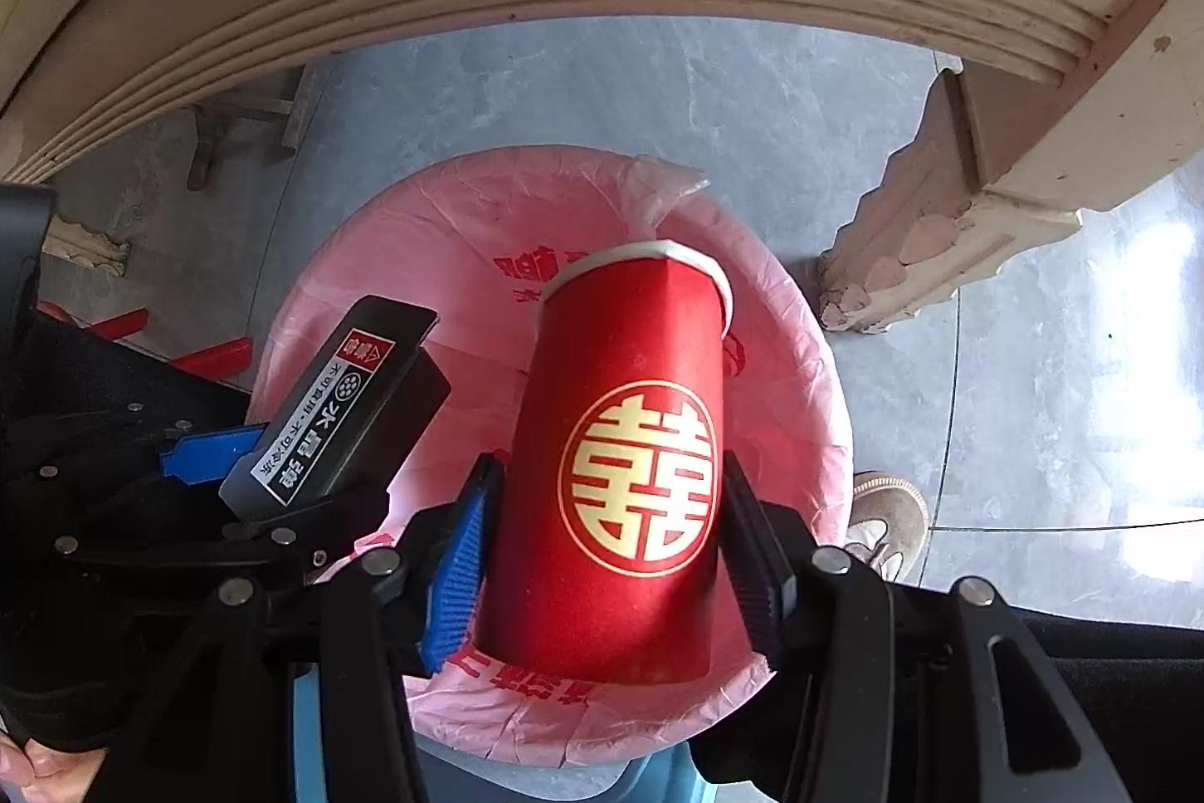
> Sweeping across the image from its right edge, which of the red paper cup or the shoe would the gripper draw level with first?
the shoe
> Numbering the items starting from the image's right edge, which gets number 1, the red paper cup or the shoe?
the shoe
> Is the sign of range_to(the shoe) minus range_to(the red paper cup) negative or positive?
positive
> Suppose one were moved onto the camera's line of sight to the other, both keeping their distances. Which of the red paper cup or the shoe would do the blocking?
the red paper cup
